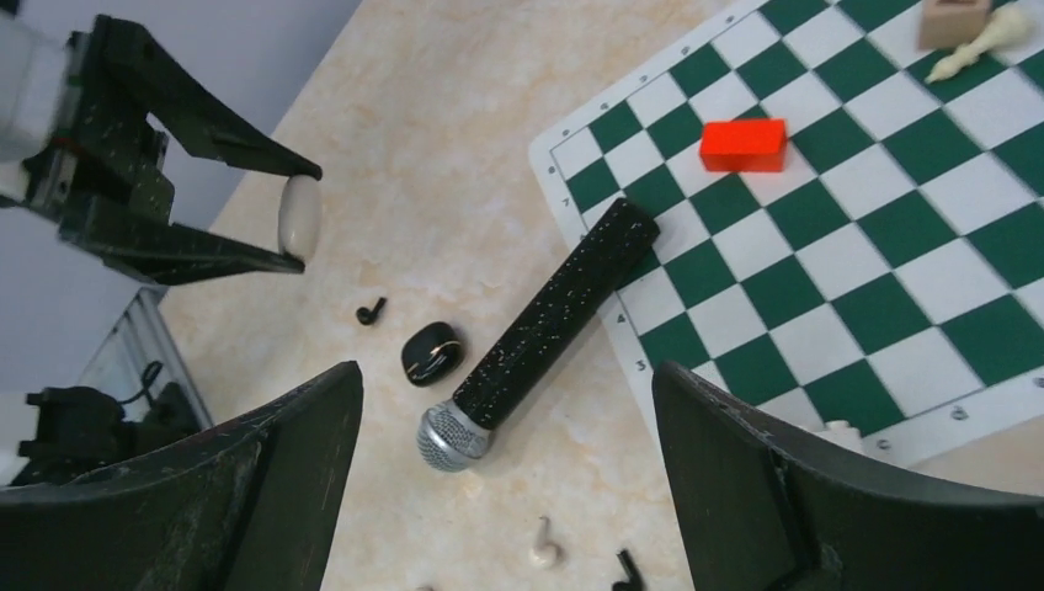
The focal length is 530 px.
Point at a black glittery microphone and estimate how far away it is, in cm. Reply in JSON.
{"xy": [462, 419], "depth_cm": 36.7}
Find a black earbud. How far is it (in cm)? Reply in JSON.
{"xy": [367, 314], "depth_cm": 49.4}
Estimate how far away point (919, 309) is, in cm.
28.9
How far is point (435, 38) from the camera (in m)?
0.59
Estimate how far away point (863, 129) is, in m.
0.33
